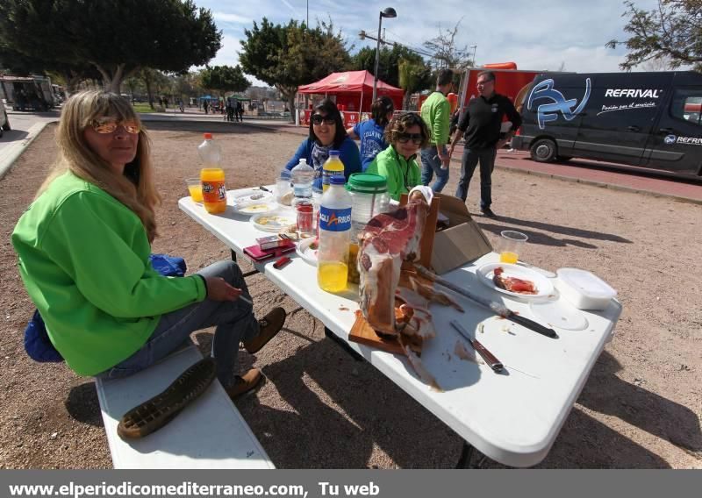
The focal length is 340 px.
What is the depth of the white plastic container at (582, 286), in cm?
147.3
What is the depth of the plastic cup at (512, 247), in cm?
189.2
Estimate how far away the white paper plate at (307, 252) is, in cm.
179.8
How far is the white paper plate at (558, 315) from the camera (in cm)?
139.4
